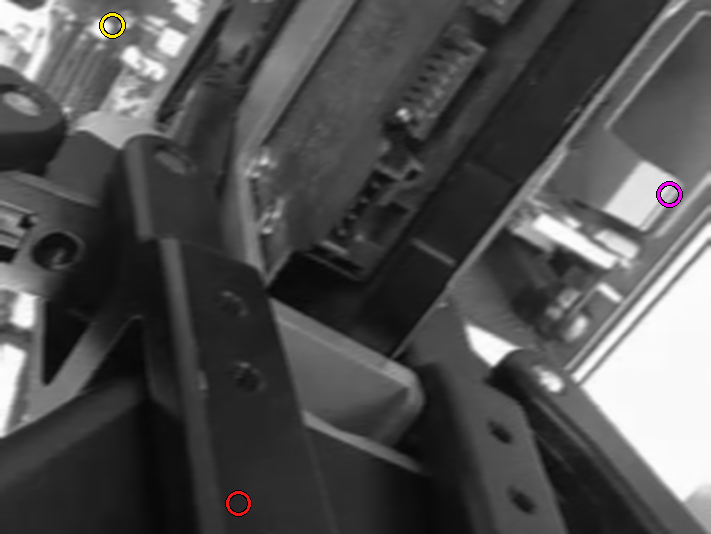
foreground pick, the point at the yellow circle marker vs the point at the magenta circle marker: the point at the magenta circle marker
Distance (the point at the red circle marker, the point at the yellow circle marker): 426mm
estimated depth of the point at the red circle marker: 71mm
